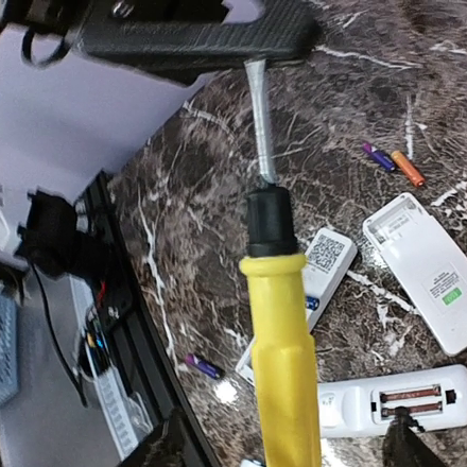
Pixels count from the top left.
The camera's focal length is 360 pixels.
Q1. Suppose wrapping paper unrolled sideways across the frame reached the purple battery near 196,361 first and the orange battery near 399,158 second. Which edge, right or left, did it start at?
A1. left

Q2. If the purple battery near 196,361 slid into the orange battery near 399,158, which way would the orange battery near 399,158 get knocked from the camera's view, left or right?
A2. right

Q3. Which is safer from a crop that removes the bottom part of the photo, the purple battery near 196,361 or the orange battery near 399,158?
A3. the orange battery

